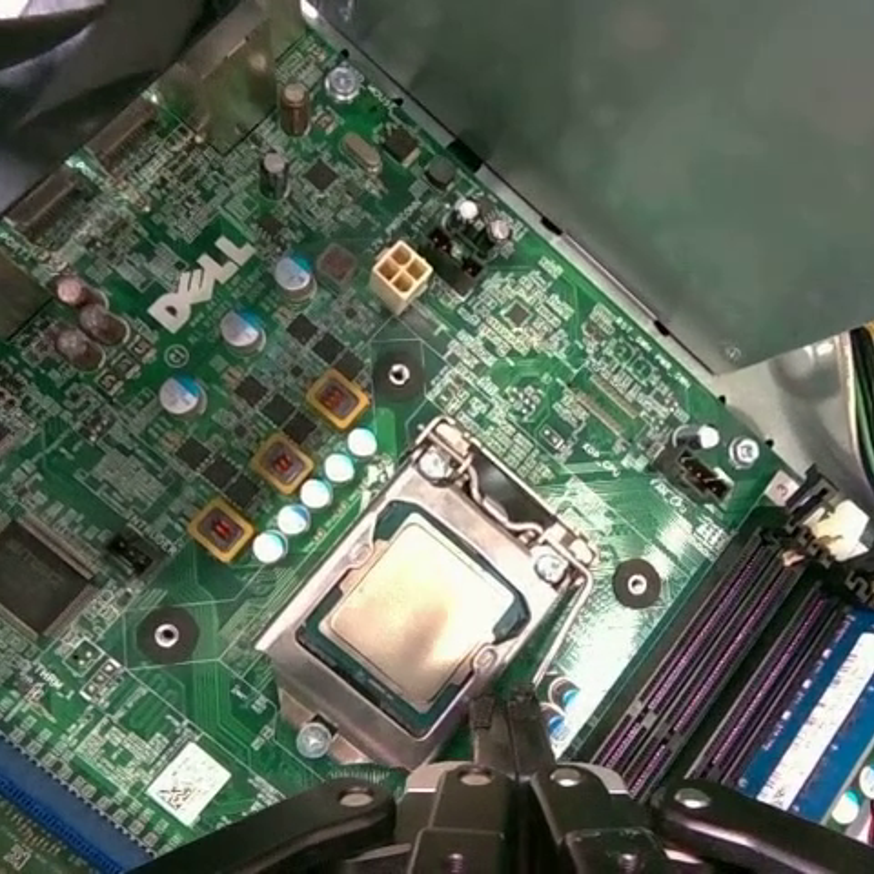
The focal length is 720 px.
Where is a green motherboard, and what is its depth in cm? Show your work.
Position in the image: (59, 450)
Edges: (49, 771), (508, 206)
Apparent size = sqrt((508 - 49)^2 + (771 - 206)^2) = 728 px
Actual size ≈ 16.3 cm
Depth = focal length * actual size / apparent size = 720 * 16.3 / 728 = 16.1 cm
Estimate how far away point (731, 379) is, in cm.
19.7
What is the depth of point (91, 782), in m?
0.15
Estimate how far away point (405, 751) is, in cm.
15.7
